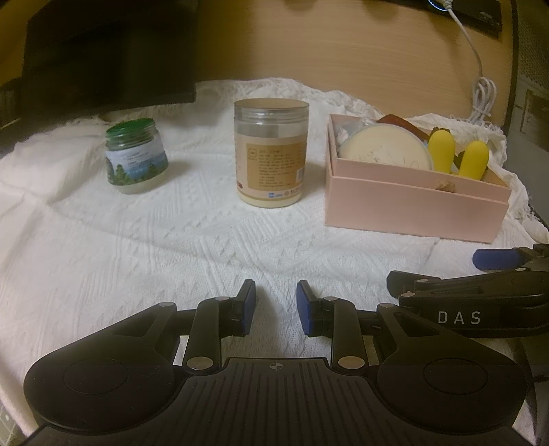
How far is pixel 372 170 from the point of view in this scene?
0.632ft

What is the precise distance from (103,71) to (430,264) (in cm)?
62.9

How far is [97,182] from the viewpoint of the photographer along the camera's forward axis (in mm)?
331

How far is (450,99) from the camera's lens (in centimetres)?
33.0

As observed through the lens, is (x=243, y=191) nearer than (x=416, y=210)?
No

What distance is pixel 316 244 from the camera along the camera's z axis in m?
0.211

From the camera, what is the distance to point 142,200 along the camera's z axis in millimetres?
285

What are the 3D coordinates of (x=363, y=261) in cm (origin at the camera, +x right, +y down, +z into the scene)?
(7.6, 2.3, 19.1)

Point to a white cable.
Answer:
(480, 99)

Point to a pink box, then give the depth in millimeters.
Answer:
[412, 205], 198 millimeters

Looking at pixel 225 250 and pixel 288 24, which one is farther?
pixel 288 24

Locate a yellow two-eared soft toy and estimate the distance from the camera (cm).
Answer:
[474, 161], 19.7 cm

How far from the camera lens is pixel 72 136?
436 millimetres

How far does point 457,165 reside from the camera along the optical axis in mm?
217

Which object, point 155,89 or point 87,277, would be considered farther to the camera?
point 155,89

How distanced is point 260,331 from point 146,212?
19.1 cm

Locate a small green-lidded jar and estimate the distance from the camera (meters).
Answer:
(135, 157), 0.272 meters

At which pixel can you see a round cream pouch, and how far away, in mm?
[384, 148], 212 mm

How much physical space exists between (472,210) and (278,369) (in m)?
0.230

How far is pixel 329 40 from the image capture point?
0.354 m

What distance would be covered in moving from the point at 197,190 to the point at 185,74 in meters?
0.215

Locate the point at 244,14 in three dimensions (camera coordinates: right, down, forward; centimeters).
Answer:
(-4.3, -42.3, 36.4)

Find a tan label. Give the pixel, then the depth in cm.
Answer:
(271, 154), 23.3 cm
